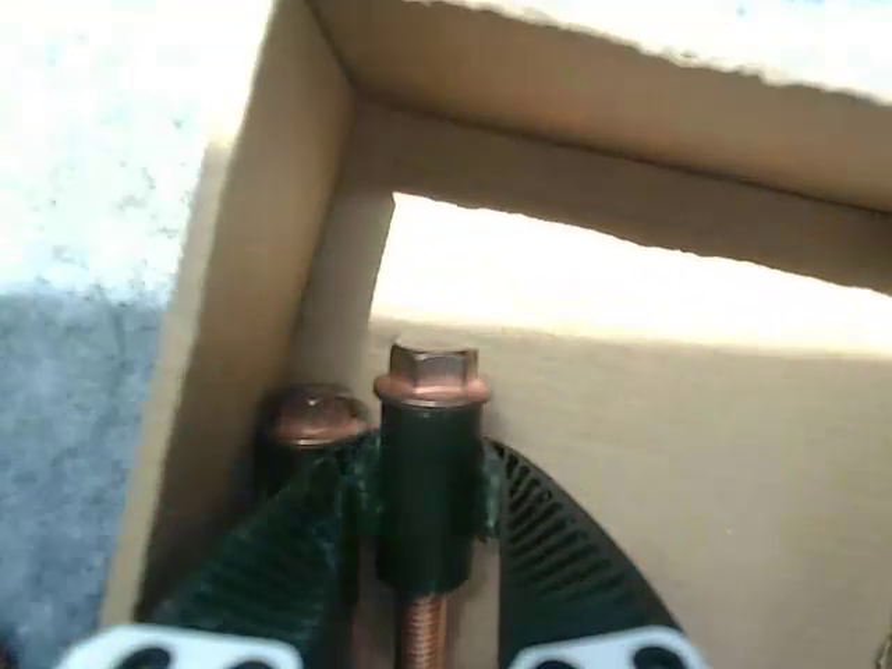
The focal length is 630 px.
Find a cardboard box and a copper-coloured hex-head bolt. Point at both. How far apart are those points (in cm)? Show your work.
Cardboard box: pixel (416, 173), depth ≈ 13.4 cm
Copper-coloured hex-head bolt: pixel (425, 379), depth ≈ 10.9 cm
Offset in the image plane ≈ 4.2 cm
Depth offset = 13.4 - 10.9 = 2.5 cm
Total distance = √(offset in the image plane² + depth offset²) = √(4.2² + 2.5²) = 4.9 cm
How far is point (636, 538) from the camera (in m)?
0.138
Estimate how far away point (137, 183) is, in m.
0.134
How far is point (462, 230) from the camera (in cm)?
13.5
